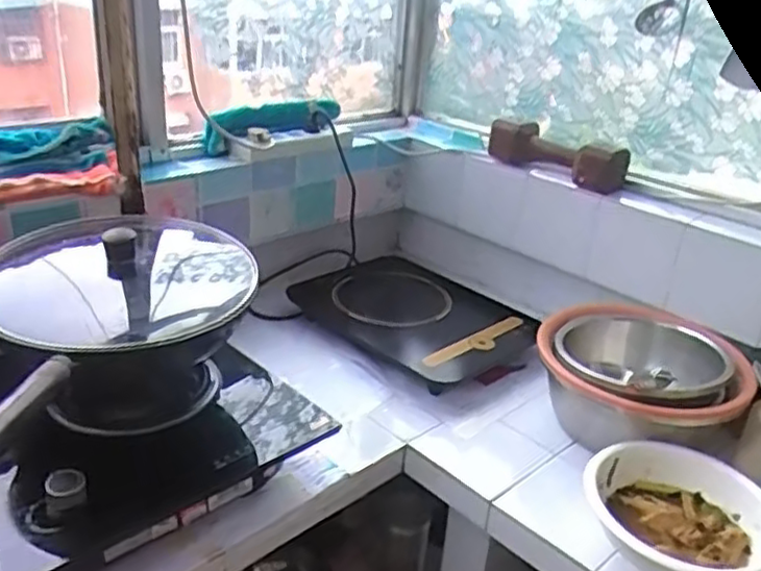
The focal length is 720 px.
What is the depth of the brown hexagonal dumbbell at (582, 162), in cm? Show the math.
Opposite edges: (489, 135), (627, 174)
Actual size ≈ 25.1 cm
Apparent size = √((627 - 489)² + (174 - 135)²) = 143 px
Depth = focal length × actual size / apparent size = 720 × 25.1 / 143 = 126.4 cm
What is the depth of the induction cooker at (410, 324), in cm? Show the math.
Opposite edges: (287, 289), (534, 338)
Actual size ≈ 44.4 cm
Apparent size = √((534 - 287)² + (338 - 289)²) = 252 px
Depth = focal length × actual size / apparent size = 720 × 44.4 / 252 = 126.9 cm
